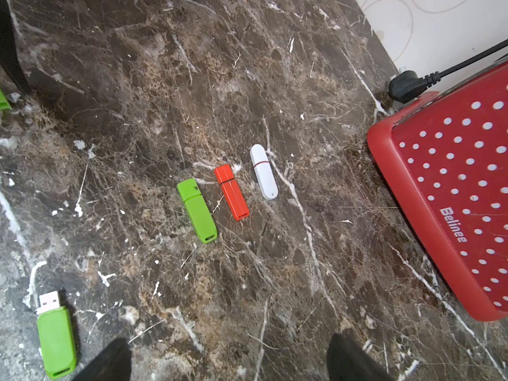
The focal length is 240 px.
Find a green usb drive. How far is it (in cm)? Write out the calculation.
Pixel: (187, 188)
Edges: (184, 180), (211, 241)
Apparent span = sqrt((211 - 184)**2 + (241 - 180)**2) = 67 px
True span ~ 6.0 cm
Distance from the camera = focal length * true span / apparent span = 240 * 6.0 / 67 = 21.5 cm
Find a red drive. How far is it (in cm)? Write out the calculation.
Pixel: (223, 171)
Edges: (221, 166), (243, 218)
Apparent span = sqrt((243 - 221)**2 + (218 - 166)**2) = 56 px
True span ~ 5.5 cm
Distance from the camera = focal length * true span / apparent span = 240 * 5.5 / 56 = 23.6 cm
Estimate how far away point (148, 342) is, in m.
0.20
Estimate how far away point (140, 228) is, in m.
0.21
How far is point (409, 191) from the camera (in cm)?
29.9
